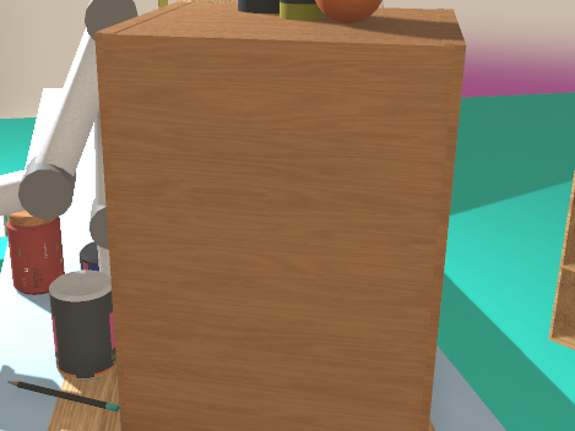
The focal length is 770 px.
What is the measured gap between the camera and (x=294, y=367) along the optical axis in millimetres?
732

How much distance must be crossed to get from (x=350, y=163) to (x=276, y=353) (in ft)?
0.662

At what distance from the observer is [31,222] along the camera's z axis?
103.7cm

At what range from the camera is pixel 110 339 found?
0.890m

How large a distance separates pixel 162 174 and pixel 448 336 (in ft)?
6.849

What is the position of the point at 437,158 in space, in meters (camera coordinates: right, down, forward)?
(0.123, -0.047, 0.636)

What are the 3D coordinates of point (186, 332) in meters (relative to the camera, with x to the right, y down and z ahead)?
(-0.097, 0.112, 0.737)

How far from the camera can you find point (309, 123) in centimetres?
64.1

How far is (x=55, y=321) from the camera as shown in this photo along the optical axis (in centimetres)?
86.8

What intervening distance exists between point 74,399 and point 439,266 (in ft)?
1.437

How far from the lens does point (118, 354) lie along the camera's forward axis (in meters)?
0.764

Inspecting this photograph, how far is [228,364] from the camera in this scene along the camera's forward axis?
0.742 m

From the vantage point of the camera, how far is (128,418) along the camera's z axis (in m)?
0.786

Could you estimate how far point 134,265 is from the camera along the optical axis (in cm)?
71.9

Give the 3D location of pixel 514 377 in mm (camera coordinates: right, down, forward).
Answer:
(691, 495, 2396)

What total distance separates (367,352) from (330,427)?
93mm
